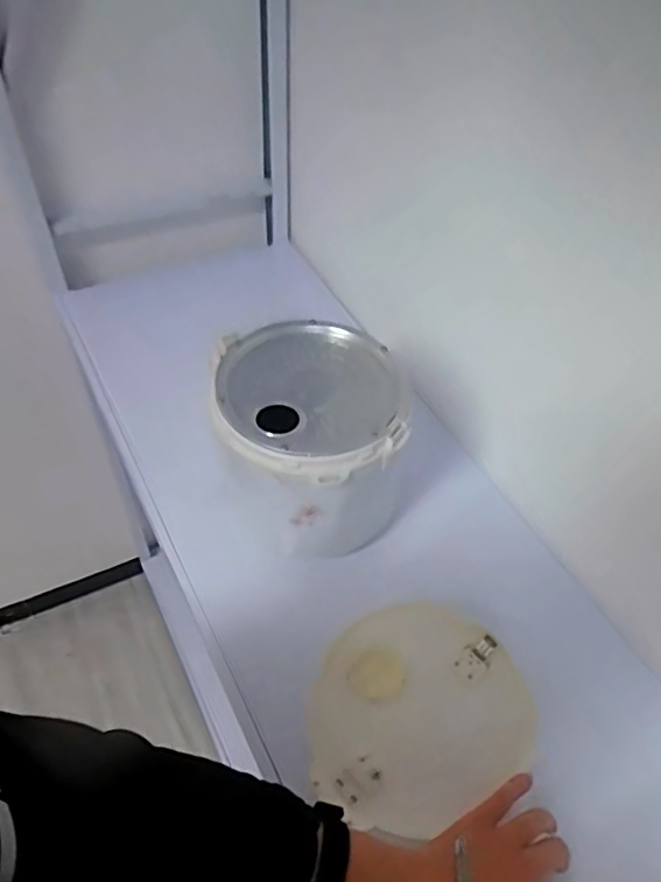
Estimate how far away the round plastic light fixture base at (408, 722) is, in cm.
61.3
